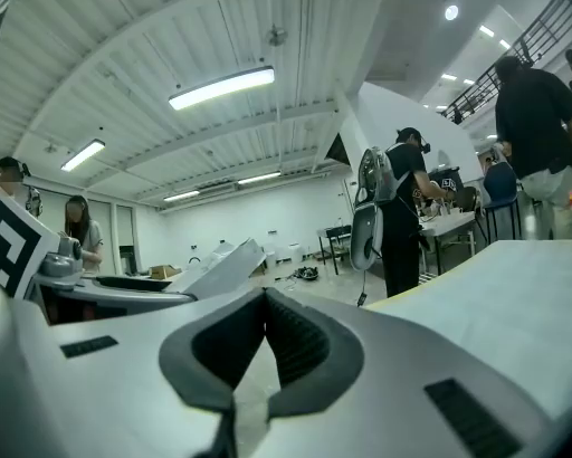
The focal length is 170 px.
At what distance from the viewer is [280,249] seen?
15.565ft

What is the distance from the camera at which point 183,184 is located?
12.691 feet

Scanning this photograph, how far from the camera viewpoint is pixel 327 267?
3726 mm

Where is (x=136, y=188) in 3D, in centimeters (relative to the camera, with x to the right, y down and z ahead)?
(-396.4, -99.6, 339.0)

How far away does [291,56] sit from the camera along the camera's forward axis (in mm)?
1330

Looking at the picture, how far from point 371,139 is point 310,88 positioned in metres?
1.132

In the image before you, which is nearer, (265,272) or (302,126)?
(302,126)

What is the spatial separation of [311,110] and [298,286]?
2927 millimetres

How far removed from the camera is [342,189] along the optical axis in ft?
16.207

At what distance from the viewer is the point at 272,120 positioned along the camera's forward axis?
2.267 meters

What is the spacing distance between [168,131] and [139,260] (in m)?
4.007

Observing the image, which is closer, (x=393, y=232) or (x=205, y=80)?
(x=393, y=232)

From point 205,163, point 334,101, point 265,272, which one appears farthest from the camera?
point 265,272

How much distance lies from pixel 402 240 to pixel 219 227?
4458mm

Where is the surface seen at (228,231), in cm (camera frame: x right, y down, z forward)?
(-163.0, 10.0, 462.4)

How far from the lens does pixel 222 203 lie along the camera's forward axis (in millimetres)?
4612

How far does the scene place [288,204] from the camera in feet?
15.722

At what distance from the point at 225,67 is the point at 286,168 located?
3.241 m

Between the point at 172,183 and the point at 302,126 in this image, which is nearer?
the point at 302,126

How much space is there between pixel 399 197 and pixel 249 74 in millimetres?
1664

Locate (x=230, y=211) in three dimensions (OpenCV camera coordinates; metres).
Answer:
(-1.581, -0.481, 4.631)

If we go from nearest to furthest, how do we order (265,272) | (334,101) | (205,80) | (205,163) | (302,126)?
(205,80) < (334,101) < (302,126) < (205,163) < (265,272)

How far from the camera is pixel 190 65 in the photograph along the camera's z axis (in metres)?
1.078
